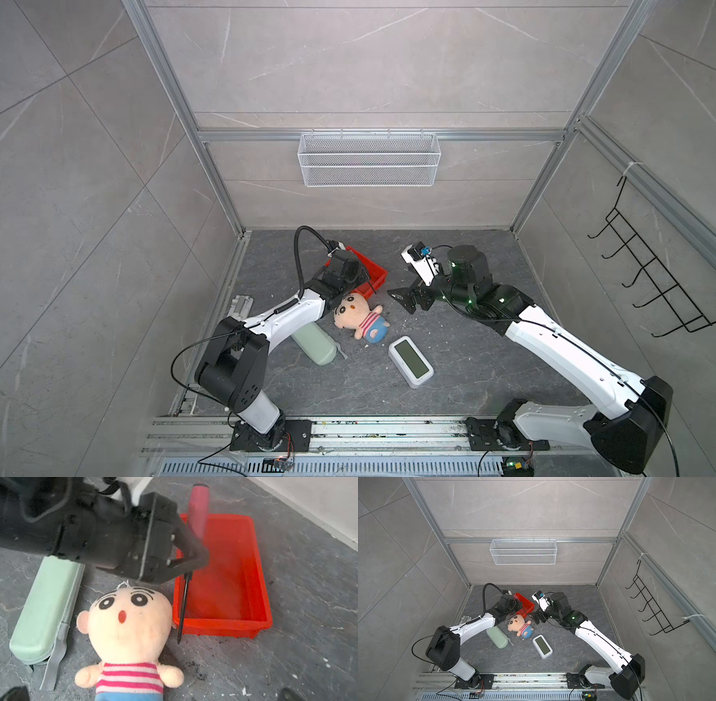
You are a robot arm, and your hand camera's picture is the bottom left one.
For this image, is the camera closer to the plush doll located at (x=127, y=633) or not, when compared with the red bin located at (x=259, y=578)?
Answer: yes
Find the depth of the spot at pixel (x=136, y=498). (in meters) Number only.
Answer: 0.202
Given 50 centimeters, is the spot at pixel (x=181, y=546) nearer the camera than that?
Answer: yes
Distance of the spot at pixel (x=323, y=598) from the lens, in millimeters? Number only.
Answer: 449
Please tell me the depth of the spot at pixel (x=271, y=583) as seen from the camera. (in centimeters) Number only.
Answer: 46.1
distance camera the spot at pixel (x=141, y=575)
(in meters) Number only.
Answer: 0.200
